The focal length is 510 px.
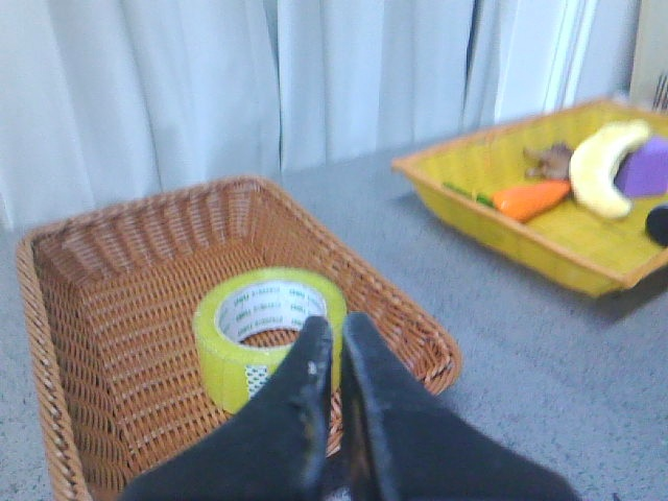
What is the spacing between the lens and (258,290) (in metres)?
0.405

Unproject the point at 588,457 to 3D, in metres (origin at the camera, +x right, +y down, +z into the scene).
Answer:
(0.166, 0.149, 0.340)

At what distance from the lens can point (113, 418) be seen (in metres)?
0.353

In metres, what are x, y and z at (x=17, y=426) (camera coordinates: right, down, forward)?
(-0.221, 0.137, 0.361)

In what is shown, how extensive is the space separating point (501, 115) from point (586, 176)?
1.124 feet

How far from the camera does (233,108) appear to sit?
633 millimetres

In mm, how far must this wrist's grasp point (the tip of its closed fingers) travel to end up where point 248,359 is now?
225

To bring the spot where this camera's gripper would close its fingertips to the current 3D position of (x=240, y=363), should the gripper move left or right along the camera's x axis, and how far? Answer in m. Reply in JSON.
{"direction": "left", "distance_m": 0.059}

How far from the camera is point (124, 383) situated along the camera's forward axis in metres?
0.383

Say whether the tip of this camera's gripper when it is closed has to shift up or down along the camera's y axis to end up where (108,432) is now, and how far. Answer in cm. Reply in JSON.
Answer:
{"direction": "down", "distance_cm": 9.6}

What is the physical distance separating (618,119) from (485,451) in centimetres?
80.2

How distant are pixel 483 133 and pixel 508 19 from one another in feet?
0.930

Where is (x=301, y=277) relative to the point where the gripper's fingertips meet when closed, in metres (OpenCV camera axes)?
(-0.026, 0.005, 0.291)

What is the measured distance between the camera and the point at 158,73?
614mm

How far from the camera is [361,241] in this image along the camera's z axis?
0.576 m

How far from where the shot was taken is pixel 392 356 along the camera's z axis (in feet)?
0.302

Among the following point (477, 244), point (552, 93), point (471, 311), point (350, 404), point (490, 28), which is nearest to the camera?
point (350, 404)

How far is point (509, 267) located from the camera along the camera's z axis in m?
0.527

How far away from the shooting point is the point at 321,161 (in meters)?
0.767

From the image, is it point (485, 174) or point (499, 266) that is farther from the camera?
point (485, 174)

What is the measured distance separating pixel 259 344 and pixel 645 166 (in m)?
0.507

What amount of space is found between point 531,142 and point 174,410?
1.851ft

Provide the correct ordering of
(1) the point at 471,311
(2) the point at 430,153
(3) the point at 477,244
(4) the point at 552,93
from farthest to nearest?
(4) the point at 552,93
(2) the point at 430,153
(3) the point at 477,244
(1) the point at 471,311

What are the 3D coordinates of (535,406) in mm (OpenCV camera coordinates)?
(146, 129, 378)

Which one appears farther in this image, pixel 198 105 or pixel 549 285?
pixel 198 105

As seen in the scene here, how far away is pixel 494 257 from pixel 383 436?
0.506 meters

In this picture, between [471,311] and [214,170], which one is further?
[214,170]
